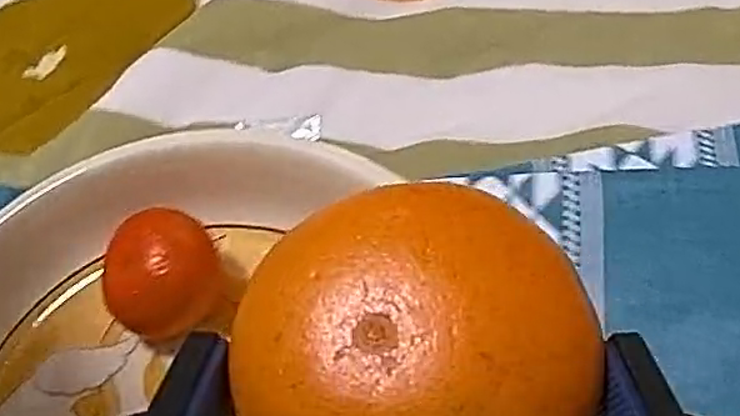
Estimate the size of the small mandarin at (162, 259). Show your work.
Real size ~ 3.9 cm
Opposite edges: (162, 208), (162, 340)
Apparent size = 340 - 208 = 132 px
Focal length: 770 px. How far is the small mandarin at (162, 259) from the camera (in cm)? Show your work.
Depth = focal length * real size / apparent size = 770 * 3.9 / 132 = 22.8 cm
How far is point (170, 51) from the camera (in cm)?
60.5
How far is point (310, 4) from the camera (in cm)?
62.6
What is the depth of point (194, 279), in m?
0.21
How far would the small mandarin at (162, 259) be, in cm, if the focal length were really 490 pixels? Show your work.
Depth = focal length * real size / apparent size = 490 * 3.9 / 132 = 14.5 cm
